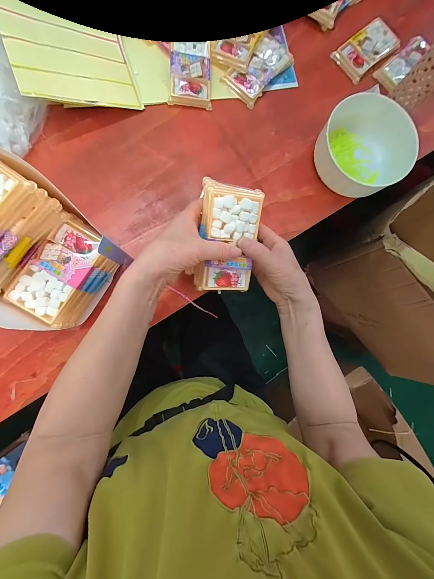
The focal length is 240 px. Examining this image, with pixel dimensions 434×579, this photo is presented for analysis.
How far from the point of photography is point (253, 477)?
0.731 ft

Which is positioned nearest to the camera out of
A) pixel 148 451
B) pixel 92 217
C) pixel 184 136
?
pixel 148 451

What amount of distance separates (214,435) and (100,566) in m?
0.146

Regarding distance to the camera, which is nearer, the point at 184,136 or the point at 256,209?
the point at 256,209

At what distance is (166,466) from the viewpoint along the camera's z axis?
0.241 metres

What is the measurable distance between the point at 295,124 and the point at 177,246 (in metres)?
0.384

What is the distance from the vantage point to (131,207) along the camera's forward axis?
399 millimetres

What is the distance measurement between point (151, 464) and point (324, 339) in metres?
0.272

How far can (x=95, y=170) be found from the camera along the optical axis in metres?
0.395

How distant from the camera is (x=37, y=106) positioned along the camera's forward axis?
14.93 inches

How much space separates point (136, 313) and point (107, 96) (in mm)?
381

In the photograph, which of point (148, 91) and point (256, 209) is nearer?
point (256, 209)

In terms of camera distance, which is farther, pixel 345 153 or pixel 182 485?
pixel 345 153

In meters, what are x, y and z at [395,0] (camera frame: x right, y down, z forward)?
(0.384, -0.621, 0.506)

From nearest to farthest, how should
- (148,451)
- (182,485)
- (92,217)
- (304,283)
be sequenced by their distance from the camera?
(182,485), (148,451), (304,283), (92,217)

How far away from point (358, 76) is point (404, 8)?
0.756ft

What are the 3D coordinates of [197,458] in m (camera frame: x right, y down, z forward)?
(-0.021, 0.180, 0.250)

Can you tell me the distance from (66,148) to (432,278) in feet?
3.728

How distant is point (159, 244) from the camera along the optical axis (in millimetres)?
268

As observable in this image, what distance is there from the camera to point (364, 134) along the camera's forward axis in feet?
1.447

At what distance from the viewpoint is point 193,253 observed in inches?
10.79

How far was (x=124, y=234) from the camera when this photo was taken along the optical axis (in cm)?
38.9

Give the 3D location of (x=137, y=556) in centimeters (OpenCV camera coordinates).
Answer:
(-5.5, 18.7, 16.5)
